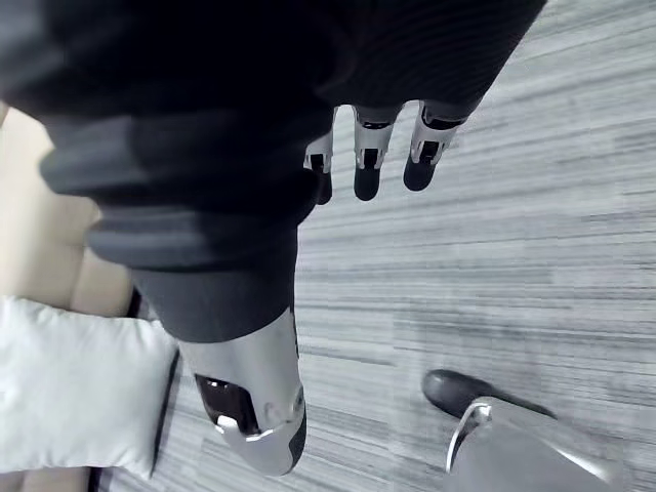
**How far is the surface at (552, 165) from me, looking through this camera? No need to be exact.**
0.53 m

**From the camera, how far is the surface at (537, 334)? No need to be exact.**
0.48 m

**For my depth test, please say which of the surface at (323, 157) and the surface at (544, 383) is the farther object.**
the surface at (544, 383)

